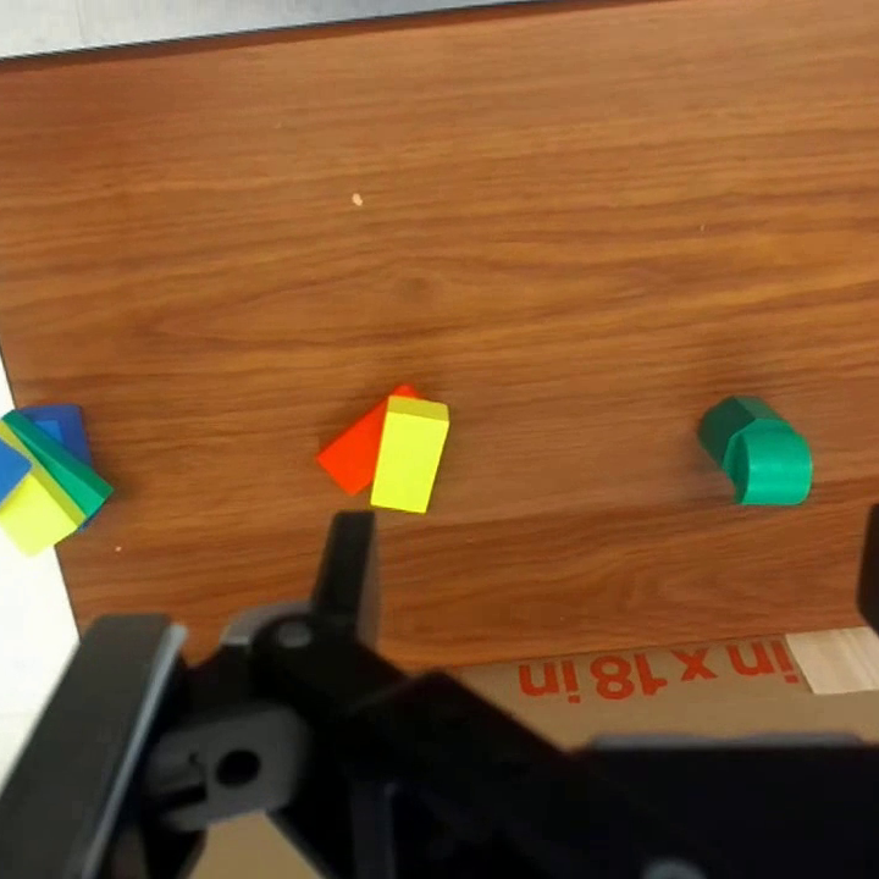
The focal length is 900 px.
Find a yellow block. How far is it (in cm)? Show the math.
Location: (415, 416)
Opposite edges: (380, 449), (439, 460)
Span in the image = √((439 − 380)² + (460 − 449)²) = 60 px
Real span ≈ 3.0 cm
Depth = focal length × real span ÷ span in the image = 900 × 3.0 ÷ 60 = 45.0 cm
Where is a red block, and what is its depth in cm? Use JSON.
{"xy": [350, 455], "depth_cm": 46.1}
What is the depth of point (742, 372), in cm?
46.4
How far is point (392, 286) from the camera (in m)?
0.447
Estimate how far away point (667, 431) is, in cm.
47.5
